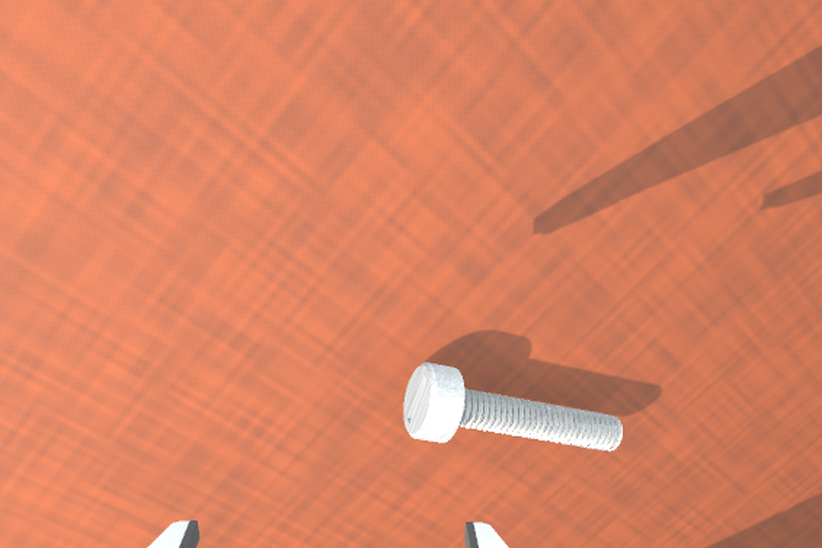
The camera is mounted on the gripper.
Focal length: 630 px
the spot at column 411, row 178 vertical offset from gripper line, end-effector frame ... Up: 6.6 cm
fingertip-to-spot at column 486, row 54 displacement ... Right: 4.7 cm, up: 10.5 cm, forward: 10.7 cm
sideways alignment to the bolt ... Right: 3.8 cm
